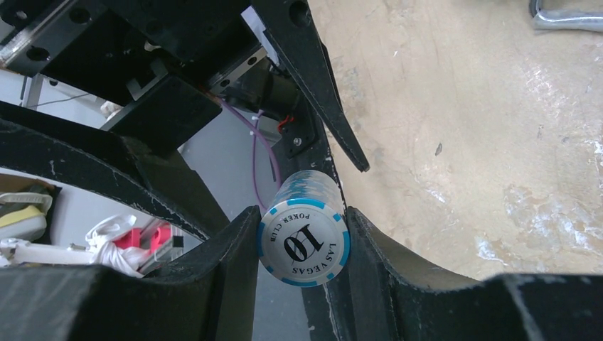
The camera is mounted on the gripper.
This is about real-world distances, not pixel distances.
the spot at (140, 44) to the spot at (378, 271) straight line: 13.5cm
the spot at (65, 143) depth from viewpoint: 11.4cm
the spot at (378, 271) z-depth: 8.6cm
